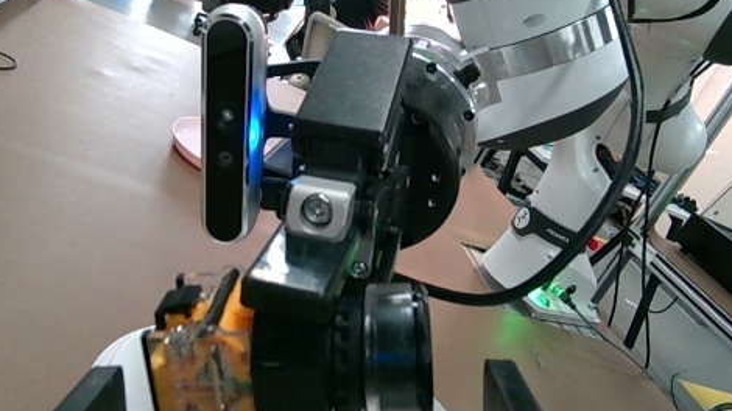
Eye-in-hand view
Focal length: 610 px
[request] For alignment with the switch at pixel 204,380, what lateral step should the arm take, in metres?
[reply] Just about 0.031 metres left.
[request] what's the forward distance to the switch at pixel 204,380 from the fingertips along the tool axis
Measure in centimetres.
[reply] I'd say 1.0 centimetres.
